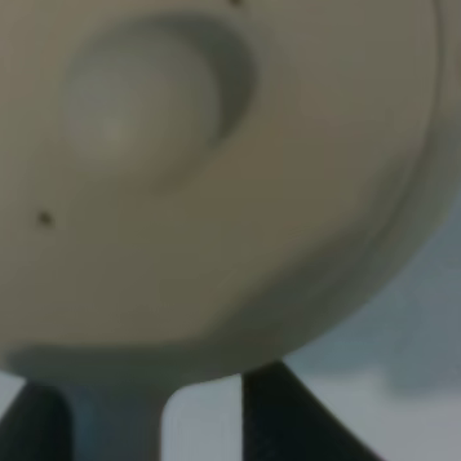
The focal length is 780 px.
Question: Tell me the horizontal and vertical moves to align the end effector with the teapot lid at 118,110. (in mm)
Answer: Left: 3 mm, then up: 52 mm

Question: What side-to-side motion aligns the claw with the loop handle at 118,447 (mm)?
Answer: Left: 3 mm

Question: From where this photo was taken, how far away is the teapot lid at 118,110 (mm)?
Answer: 79 mm

